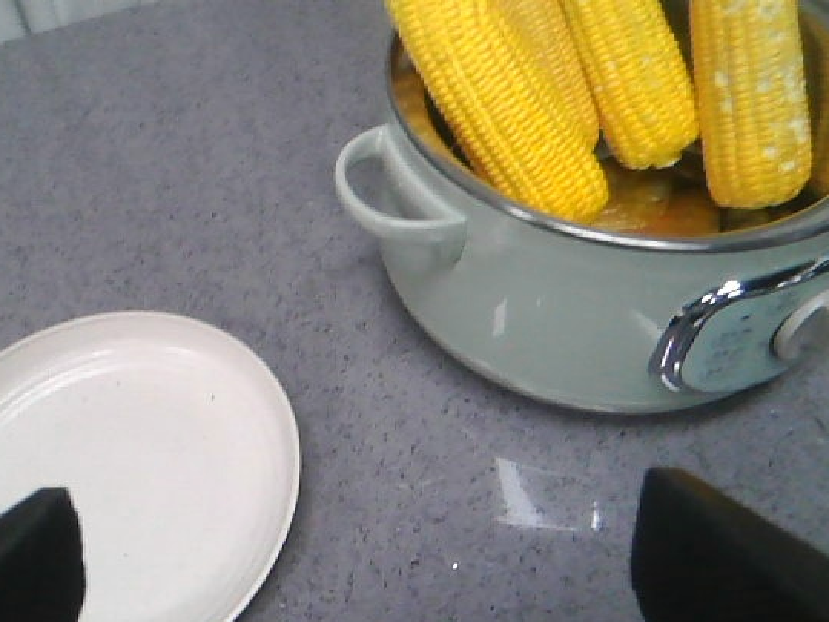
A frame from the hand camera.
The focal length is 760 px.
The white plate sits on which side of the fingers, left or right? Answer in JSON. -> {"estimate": "left"}
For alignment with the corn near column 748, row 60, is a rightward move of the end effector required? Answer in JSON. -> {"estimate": true}
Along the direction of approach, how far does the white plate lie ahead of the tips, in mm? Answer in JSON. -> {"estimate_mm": 261}
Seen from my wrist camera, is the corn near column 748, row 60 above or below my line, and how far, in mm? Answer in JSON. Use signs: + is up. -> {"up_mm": 59}
